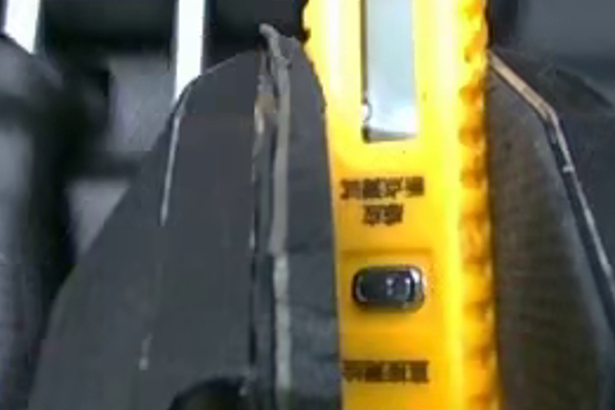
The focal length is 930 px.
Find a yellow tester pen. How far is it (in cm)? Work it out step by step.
Location: (394, 22)
Endpoints: (310, 45), (486, 36)
Apparent span = √((486 - 310)² + (45 - 36)²) = 176 px
True span ≈ 1.8 cm
Distance = focal length · true span / apparent span = 930 · 1.8 / 176 = 9.5 cm
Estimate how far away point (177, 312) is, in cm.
6.0
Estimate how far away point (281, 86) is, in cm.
8.2
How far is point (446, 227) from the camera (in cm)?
8.4
